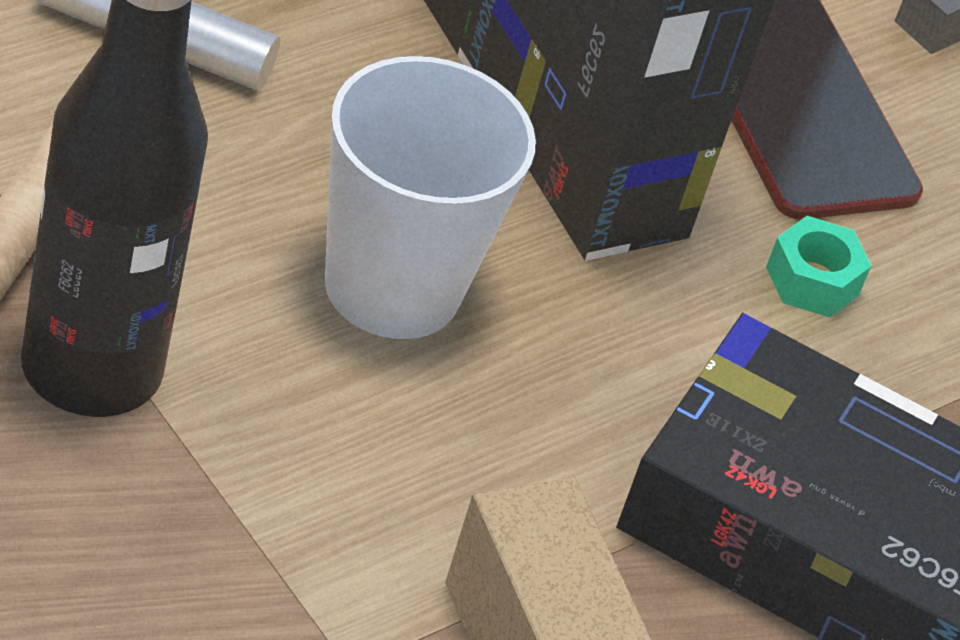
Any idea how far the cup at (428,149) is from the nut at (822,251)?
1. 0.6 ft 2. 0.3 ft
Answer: 1
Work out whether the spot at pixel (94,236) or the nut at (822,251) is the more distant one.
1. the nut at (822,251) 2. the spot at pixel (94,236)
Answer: 1
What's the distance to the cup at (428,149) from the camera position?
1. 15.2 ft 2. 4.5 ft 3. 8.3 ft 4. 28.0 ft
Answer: 2
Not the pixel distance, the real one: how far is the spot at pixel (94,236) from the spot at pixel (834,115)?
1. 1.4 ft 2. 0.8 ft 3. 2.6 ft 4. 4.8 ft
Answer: 1
